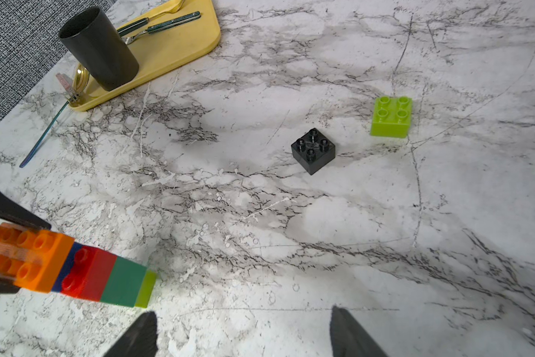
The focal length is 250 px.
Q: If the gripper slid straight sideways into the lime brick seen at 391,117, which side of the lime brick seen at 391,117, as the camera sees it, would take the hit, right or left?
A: left
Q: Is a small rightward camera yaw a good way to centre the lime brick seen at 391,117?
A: yes
